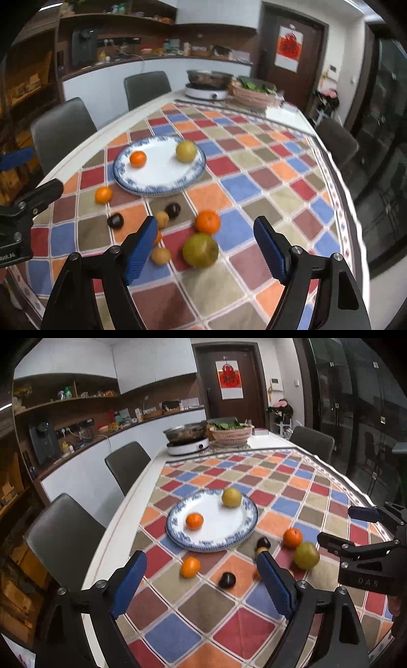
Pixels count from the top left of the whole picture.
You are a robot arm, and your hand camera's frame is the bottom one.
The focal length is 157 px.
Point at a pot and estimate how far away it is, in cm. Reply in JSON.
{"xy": [188, 439], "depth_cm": 77.6}
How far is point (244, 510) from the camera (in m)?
0.364
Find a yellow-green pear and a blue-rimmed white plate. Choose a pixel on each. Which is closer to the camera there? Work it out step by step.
Yellow-green pear: pixel (230, 496), depth ~ 36.4 cm
Blue-rimmed white plate: pixel (216, 539), depth ~ 31.6 cm
Depths: 31.6 < 36.4
Closer: blue-rimmed white plate
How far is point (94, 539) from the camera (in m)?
0.655
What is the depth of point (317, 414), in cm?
123.5
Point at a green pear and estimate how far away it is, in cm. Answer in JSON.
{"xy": [307, 555], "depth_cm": 20.3}
